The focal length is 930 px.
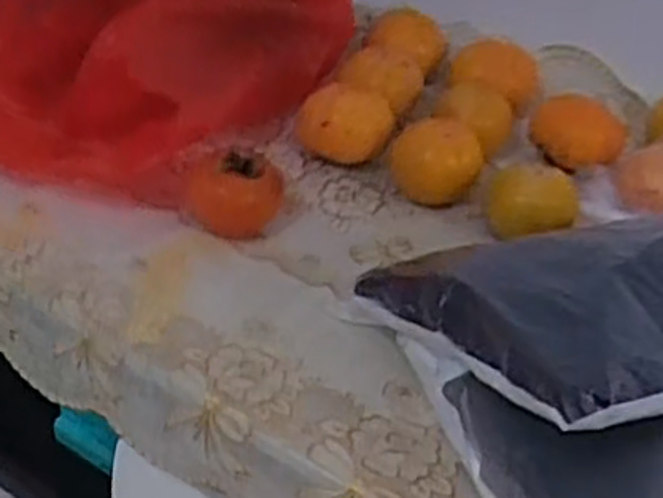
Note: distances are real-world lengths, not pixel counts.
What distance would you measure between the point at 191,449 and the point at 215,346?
8.8 cm

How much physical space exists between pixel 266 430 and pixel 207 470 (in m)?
0.079

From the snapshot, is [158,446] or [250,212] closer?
[158,446]

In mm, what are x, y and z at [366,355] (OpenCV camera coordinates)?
(28, 90, 792)

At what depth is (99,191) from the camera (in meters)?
0.877

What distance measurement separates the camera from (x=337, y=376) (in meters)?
0.769

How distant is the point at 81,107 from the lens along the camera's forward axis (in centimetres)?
84.1

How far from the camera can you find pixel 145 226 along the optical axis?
849 mm

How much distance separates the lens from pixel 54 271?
2.636 feet

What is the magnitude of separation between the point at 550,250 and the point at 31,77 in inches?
21.08

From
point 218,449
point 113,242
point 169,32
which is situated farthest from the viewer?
point 169,32

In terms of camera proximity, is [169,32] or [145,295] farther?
[169,32]

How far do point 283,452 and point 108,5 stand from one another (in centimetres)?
47.9

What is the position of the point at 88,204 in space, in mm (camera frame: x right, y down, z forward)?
(-228, -43, 864)

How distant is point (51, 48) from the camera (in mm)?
925

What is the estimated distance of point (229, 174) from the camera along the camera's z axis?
845 mm

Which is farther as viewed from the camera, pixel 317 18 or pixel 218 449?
pixel 317 18

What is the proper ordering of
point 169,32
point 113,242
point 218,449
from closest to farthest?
point 218,449
point 113,242
point 169,32

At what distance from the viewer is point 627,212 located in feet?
3.213

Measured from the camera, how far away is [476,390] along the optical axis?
672 millimetres

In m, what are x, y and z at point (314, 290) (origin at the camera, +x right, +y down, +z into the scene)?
(-0.016, 0.037, 0.840)

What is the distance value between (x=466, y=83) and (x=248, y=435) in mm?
495

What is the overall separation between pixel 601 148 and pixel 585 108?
51 mm
